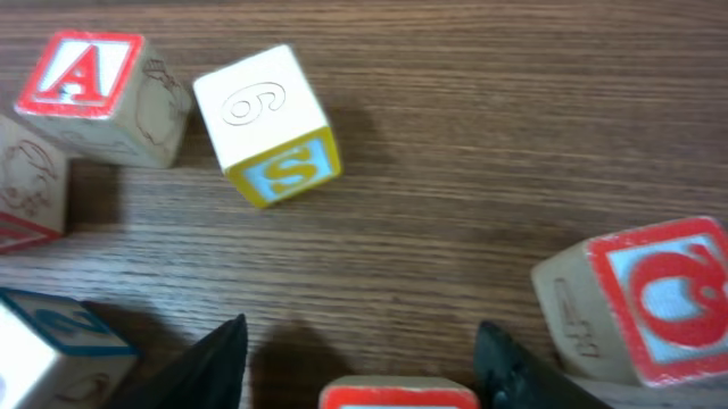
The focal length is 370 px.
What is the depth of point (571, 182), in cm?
12.1
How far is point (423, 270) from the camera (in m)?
0.113
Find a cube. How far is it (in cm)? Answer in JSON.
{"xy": [266, 123], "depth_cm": 9.8}
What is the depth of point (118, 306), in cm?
11.3
